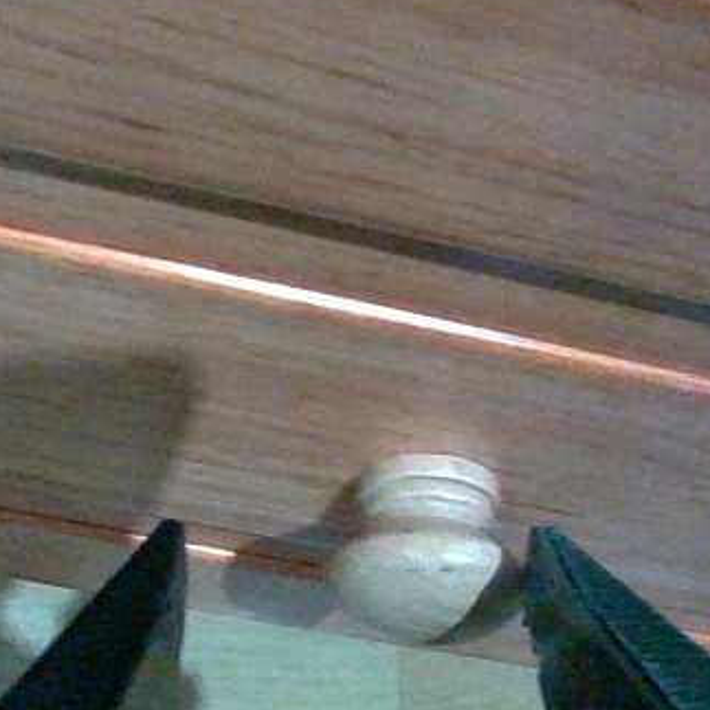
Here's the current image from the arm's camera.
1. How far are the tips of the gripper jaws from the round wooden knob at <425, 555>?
about 1.3 centimeters
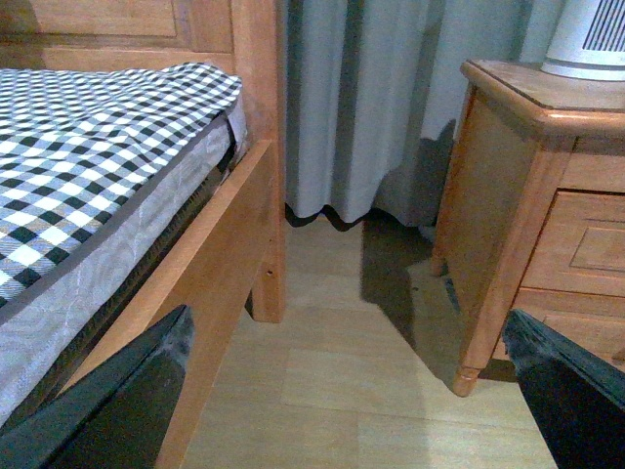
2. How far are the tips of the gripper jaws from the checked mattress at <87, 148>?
about 26.1 centimeters
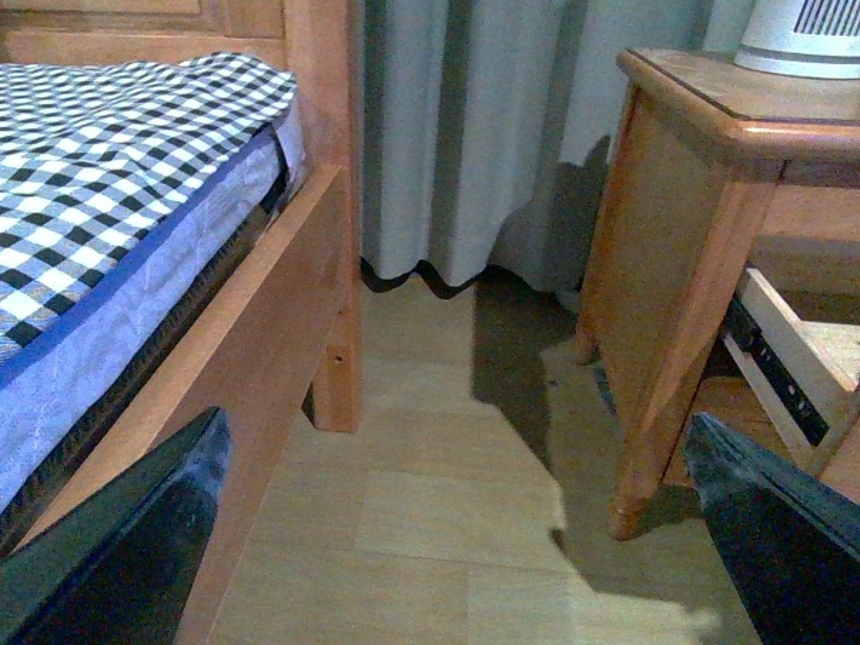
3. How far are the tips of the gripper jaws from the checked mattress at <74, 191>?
about 24.1 centimeters
